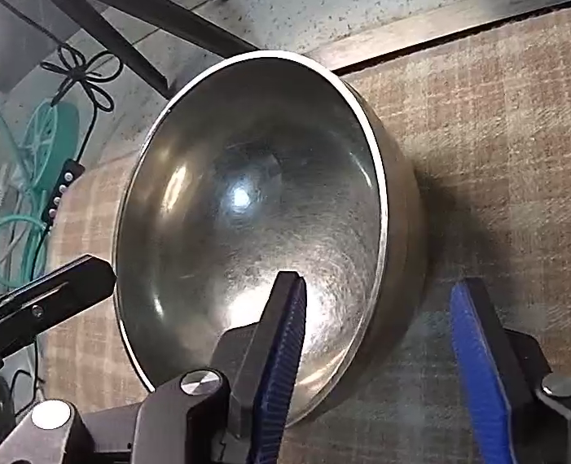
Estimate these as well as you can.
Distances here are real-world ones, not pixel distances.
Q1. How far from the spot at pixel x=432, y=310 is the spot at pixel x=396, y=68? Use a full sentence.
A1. The straight-line distance between the spot at pixel x=396, y=68 and the spot at pixel x=432, y=310 is 11.8cm.

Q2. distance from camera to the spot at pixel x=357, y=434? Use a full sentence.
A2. In this image, the depth of the spot at pixel x=357, y=434 is roughly 21.1cm.

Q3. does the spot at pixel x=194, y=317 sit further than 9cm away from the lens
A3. Yes

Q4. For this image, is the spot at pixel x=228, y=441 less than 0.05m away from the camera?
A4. No

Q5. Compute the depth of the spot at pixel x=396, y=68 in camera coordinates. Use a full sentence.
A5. The camera sees the spot at pixel x=396, y=68 at a depth of 23.3cm.

